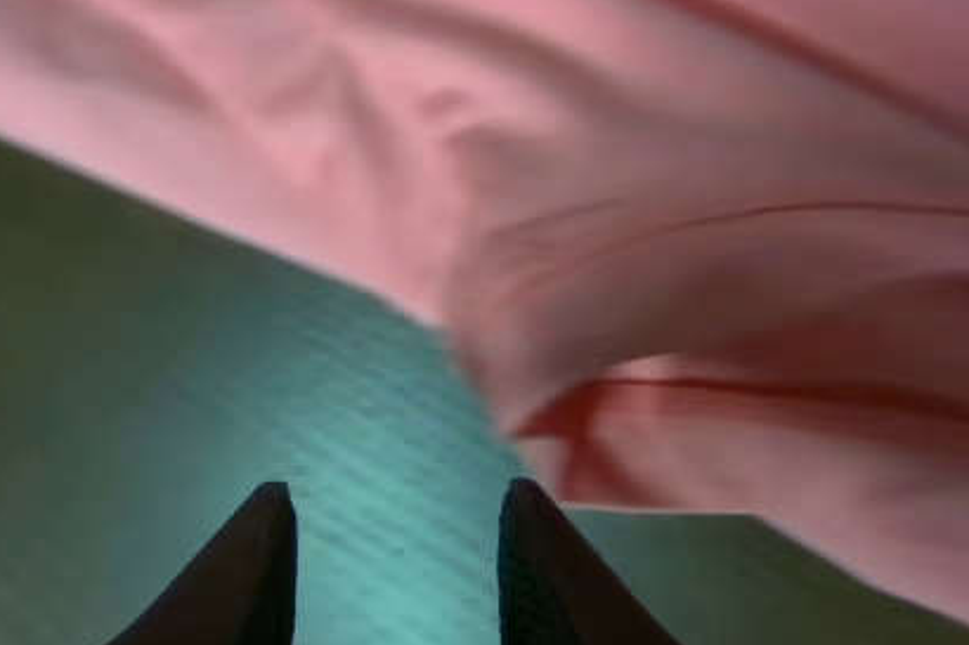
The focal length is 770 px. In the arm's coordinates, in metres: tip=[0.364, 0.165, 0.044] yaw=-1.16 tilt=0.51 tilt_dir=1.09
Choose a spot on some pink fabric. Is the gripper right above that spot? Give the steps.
Pink fabric: pixel (684, 100)
Where the gripper would land: (492, 434)
Gap right in the image ≈ 0.033 m
Gap up in the image ≈ 0.061 m
Image right, in the arm's axes = (cos(yaw), sin(yaw)) = (cos(-1.16), sin(-1.16)) = (0.399, -0.917)
Image up, in the arm's axes = (-sin(yaw), cos(yaw)) = (0.917, 0.399)
Move = gap right * image right + gap up * image up = 0.033 * (0.399, -0.917) + 0.061 * (0.917, 0.399) = (0.069, -0.006) m
New position = tip + move = (0.364, 0.165) + (0.069, -0.006) = (0.433, 0.159) m
Length of the move = sqrt(0.069^2 + (-0.006)^2) = 0.069 m
Lined up (within 0.02 m)? 0.069 >= 0.02, so no
